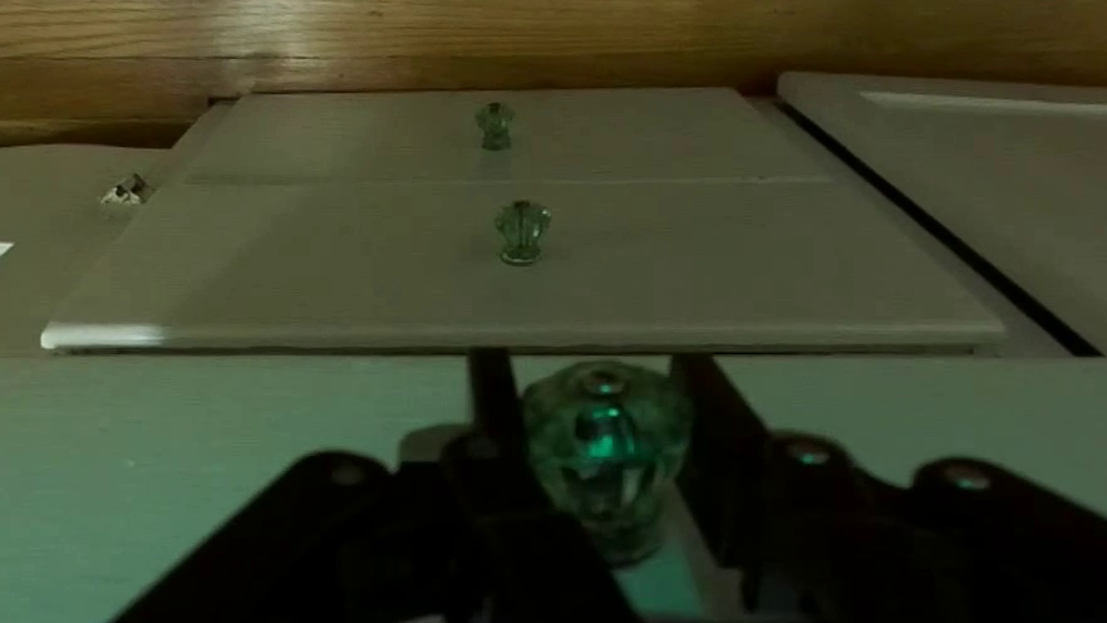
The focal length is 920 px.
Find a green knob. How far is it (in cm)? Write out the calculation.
Position in the image: (526, 216)
Endpoints: (522, 200), (522, 264)
Size in the image = 264 - 200 = 64 px
Physical size ≈ 3.4 cm
Depth = focal length × physical size / size in the image = 920 × 3.4 / 64 = 48.9 cm
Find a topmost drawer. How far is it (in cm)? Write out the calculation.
Position in the image: (593, 135)
Endpoints: (206, 139), (779, 133)
Size in the image = √((779 - 206)² + (139 - 133)²) = 573 px
Physical size ≈ 44.6 cm
Depth = focal length × physical size / size in the image = 920 × 44.6 / 573 = 71.6 cm
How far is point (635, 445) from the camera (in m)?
0.152
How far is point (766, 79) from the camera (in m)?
0.860
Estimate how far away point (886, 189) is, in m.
0.637
